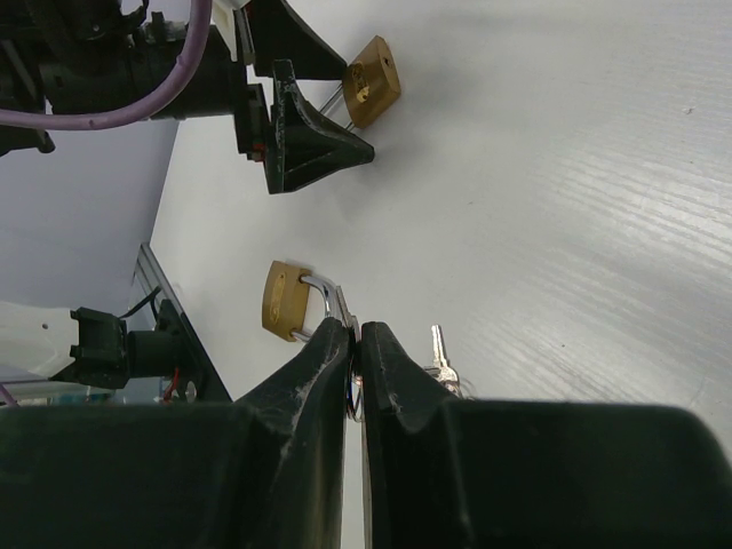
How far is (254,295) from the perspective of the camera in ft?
1.563

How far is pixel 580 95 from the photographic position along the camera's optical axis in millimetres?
231

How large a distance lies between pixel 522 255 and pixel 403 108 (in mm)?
151

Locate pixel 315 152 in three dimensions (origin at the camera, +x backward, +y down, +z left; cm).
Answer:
(-31.6, -8.3, 3.4)

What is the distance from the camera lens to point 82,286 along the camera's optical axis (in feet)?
2.619

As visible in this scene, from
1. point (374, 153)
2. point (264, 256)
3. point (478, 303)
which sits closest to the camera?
point (478, 303)

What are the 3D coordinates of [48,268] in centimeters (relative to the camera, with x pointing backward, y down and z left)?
(-75.2, -0.5, 53.3)

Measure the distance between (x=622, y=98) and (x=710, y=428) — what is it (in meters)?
0.152

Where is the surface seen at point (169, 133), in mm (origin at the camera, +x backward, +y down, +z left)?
(-761, -235, 330)

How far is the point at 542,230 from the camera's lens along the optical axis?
0.240 metres

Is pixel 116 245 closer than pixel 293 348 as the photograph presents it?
No

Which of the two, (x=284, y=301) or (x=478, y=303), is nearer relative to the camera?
(x=478, y=303)

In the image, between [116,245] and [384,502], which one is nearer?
[384,502]

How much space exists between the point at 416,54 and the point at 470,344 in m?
0.212

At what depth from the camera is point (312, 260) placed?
1.313 feet

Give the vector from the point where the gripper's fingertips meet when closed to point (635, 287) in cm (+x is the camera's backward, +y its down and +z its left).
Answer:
(-5.4, -1.1, -12.7)

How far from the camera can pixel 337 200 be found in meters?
0.380

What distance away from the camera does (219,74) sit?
27.7cm

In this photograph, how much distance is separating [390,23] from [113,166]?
58.2 cm

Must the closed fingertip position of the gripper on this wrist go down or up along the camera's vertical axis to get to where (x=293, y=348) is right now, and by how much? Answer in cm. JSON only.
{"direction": "down", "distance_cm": 5.2}

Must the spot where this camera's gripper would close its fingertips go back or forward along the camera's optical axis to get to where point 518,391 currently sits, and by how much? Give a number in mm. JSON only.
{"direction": "forward", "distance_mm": 92}

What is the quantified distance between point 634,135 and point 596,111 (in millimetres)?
24

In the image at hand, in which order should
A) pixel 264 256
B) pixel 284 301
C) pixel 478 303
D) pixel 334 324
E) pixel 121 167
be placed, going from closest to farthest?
pixel 334 324, pixel 478 303, pixel 284 301, pixel 264 256, pixel 121 167

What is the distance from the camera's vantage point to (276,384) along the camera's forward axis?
0.282 ft

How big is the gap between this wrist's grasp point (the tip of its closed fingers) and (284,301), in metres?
0.260

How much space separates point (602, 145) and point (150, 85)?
25.5cm

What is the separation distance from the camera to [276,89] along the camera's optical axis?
0.818 feet
